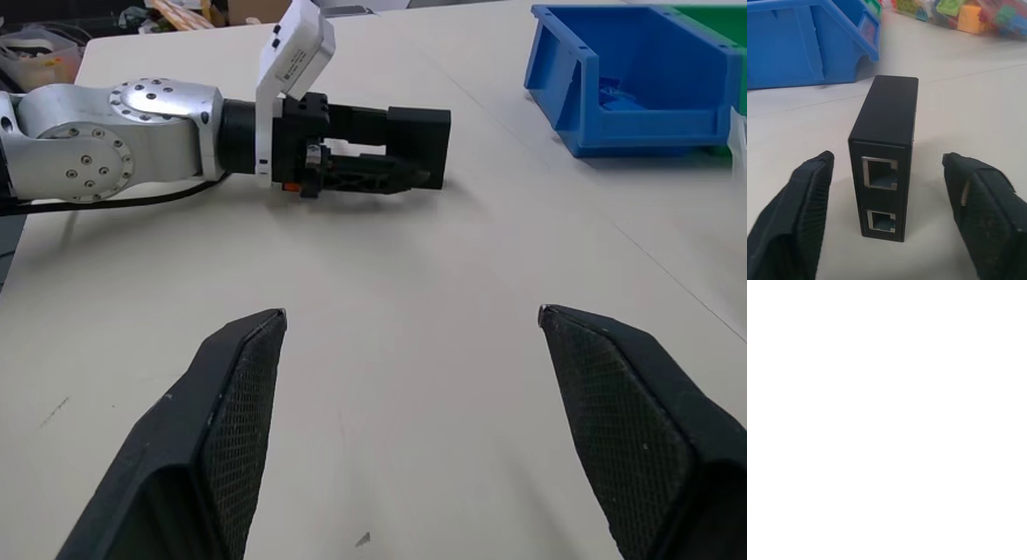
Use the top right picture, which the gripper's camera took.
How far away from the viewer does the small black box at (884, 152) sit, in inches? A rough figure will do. 3
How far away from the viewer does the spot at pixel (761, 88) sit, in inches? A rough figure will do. 10
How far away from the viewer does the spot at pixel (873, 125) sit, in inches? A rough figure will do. 3
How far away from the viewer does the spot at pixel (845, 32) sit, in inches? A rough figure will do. 8
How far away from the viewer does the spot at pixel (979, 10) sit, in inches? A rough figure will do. 12
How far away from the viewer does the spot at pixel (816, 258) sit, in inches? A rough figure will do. 3
